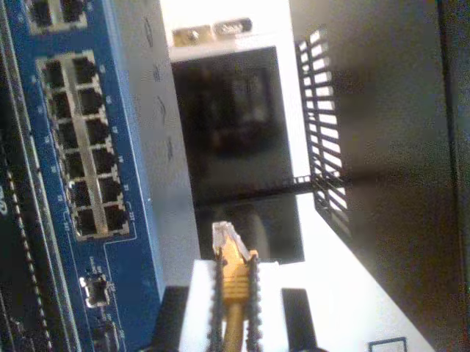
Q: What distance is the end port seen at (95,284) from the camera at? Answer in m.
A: 0.220 meters
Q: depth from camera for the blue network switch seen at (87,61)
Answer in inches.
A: 8.0 inches
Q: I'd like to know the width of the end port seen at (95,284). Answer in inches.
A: 0.4 inches
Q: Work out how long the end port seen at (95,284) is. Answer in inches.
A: 0.6 inches
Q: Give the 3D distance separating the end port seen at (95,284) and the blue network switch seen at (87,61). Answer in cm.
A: 10.6 centimeters
